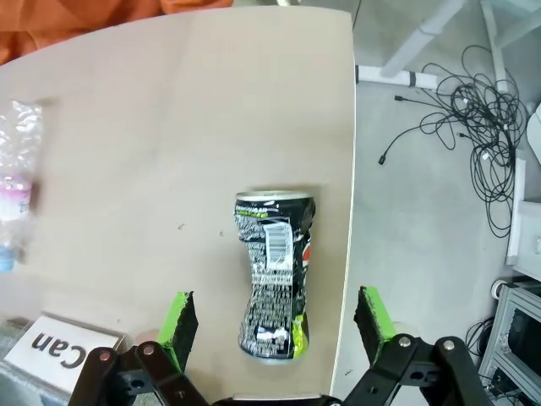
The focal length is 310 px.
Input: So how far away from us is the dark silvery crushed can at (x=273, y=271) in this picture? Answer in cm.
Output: It's about 18.7 cm away.
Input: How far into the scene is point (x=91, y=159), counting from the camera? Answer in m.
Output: About 0.233 m from the camera.
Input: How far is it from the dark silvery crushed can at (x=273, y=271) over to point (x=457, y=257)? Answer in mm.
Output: About 1173 mm.
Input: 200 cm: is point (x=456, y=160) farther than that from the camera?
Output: No
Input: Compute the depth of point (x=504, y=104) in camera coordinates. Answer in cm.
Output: 99.3 cm.
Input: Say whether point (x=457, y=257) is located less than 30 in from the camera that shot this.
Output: No
